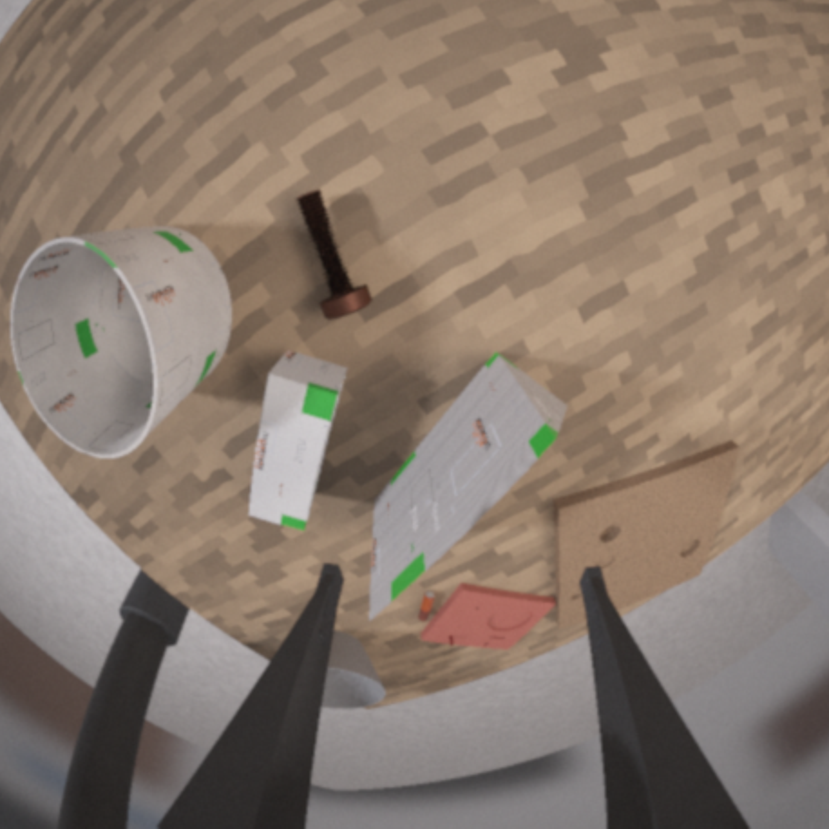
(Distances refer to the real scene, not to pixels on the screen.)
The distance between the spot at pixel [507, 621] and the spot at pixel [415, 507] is 10.1 inches.
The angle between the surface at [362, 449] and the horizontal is 0 degrees.
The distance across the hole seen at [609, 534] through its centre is 0.9 inches.
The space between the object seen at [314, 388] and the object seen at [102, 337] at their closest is 1.7 inches.
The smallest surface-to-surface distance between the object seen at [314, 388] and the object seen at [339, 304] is 1.3 inches.
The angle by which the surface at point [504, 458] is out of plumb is 0 degrees.
